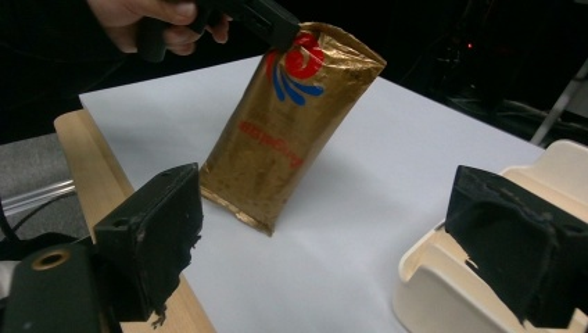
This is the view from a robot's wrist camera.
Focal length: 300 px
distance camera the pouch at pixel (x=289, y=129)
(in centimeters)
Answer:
The depth is 25.9 centimeters.
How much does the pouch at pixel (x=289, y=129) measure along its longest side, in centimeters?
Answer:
Estimated 20.0 centimeters.
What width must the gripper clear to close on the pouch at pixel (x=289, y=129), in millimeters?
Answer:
Approximately 82 millimeters.
